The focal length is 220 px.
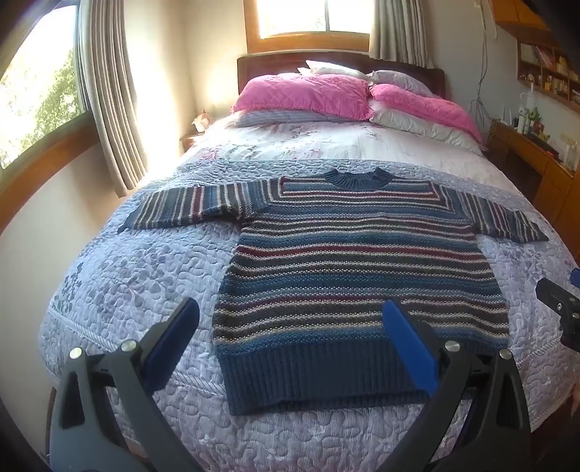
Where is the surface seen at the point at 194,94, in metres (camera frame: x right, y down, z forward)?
(-0.961, -1.431, 1.714)

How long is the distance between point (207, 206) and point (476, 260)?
2.005 ft

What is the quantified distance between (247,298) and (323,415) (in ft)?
0.689

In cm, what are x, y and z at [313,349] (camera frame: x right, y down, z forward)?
(2.8, 14.1, 26.0)

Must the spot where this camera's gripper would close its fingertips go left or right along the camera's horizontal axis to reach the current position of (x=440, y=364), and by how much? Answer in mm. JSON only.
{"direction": "right", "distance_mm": 53}

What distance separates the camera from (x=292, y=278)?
1.172 ft

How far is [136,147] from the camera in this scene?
101.5cm

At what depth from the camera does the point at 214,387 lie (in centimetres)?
23.3

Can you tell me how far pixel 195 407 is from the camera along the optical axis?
0.208 meters

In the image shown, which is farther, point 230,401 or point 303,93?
point 303,93

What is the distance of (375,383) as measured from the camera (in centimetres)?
21.7

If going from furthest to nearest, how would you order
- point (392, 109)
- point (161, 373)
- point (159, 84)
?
point (159, 84)
point (392, 109)
point (161, 373)

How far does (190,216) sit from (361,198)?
15.94 inches

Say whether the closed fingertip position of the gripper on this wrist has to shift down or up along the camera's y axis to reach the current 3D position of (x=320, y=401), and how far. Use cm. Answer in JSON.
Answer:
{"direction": "down", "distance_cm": 15.8}

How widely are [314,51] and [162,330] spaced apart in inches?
77.59

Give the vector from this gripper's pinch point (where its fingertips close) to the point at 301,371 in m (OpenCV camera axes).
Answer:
(0.013, 0.127, 0.107)

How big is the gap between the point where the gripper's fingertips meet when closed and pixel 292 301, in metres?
0.198

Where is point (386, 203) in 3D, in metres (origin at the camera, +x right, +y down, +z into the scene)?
(0.228, -0.085, 0.497)

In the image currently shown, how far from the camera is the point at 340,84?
916 mm

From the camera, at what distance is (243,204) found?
50.0 cm

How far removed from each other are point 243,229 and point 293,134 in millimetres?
615

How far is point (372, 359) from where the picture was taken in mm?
240

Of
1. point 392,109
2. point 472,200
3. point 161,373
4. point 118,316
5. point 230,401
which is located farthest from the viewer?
point 392,109

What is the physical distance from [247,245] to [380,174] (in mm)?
419

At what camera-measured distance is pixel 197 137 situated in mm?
1653

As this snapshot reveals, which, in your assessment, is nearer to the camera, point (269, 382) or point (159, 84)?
point (269, 382)

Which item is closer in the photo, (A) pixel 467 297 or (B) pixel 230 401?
(B) pixel 230 401
